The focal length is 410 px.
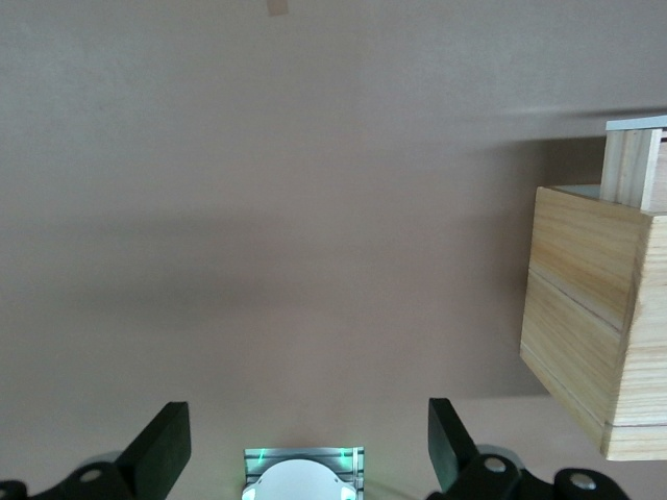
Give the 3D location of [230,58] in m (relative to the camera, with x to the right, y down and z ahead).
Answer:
(-0.128, -0.237, 0.485)

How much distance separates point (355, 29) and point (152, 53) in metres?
0.246

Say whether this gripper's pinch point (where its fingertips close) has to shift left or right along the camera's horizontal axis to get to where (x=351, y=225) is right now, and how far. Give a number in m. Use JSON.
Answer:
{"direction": "right", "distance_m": 0.030}

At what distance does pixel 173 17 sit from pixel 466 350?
0.588m

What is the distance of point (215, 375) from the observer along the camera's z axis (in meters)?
0.614

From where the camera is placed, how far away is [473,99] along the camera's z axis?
49.9 cm

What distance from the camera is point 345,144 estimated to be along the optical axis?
0.514 meters

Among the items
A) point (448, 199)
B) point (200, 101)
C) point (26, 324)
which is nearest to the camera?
point (200, 101)

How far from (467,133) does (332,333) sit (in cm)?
33.0

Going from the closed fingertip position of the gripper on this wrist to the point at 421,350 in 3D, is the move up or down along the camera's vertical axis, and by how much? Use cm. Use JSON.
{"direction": "down", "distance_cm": 8.1}

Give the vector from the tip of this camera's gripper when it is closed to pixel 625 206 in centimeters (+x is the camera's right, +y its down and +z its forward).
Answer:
(28.0, -10.7, 20.9)

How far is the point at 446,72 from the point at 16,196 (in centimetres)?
58.0

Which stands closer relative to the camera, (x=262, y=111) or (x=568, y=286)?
(x=568, y=286)

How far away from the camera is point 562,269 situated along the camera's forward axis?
47.5 centimetres

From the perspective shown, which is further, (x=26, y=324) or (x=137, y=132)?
(x=26, y=324)

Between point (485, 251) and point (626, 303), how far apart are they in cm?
20.6

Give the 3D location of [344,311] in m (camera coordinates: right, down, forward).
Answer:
(0.011, 0.083, 0.584)

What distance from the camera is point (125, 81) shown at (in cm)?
49.1

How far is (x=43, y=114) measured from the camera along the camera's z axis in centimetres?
50.2

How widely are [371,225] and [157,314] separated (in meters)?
0.333

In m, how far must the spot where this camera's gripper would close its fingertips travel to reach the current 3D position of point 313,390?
0.481

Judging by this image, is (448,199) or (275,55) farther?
(448,199)

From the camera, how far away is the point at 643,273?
348 mm

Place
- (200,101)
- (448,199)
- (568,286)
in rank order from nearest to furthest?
(568,286), (200,101), (448,199)

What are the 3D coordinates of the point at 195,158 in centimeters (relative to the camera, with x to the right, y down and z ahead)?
(-18.2, -12.4, 51.9)

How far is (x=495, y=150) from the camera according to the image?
0.518m

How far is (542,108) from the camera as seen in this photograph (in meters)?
0.503
